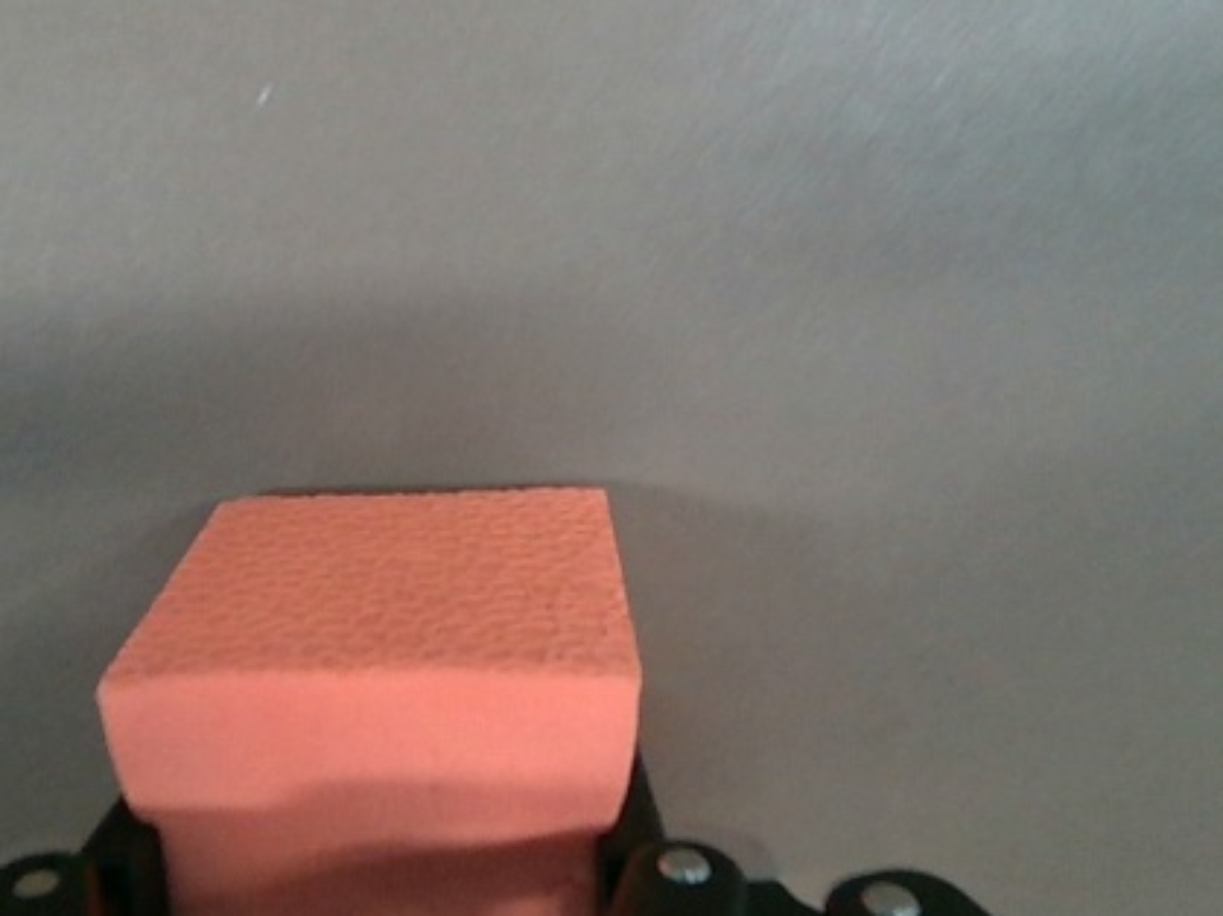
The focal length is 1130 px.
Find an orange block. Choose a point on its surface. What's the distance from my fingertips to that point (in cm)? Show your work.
Where the fingertips would meet: at (399, 760), depth ≈ 16.4 cm
Orange block: at (372, 695), depth ≈ 11.9 cm
Ahead = object depth − fingertip depth = 11.9 − 16.4 = -4.5 cm
Right of the fingertips ≈ 0.0 cm
Down from the fingertips ≈ -2.3 cm
Straight-line distance = √(ahead² + right² + down²) = √((-4.5)² + 0.0² + (-2.3)²) = 5.1 cm
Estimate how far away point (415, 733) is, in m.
0.120
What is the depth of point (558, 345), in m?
0.180
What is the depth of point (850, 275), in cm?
17.6
